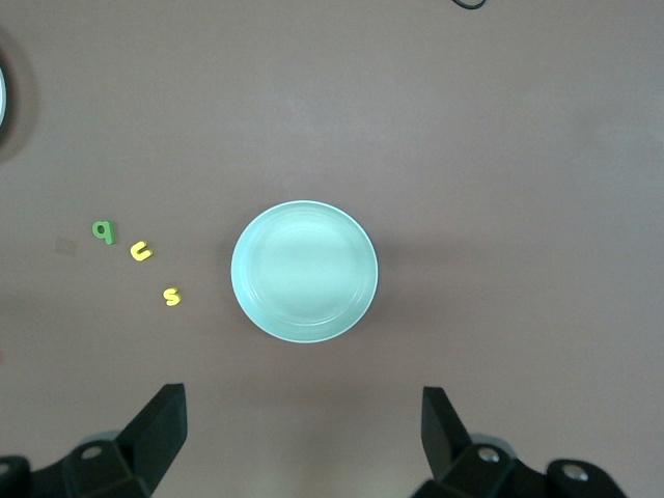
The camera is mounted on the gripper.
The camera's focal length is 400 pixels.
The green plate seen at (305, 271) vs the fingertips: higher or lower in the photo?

In the photo, the green plate seen at (305, 271) appears higher than the fingertips.

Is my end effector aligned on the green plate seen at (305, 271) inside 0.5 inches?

No

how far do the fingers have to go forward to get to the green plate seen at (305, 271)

I'd say 15.9 inches.

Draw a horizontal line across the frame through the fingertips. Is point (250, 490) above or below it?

Point (250, 490) appears below the fingertips in the frame.

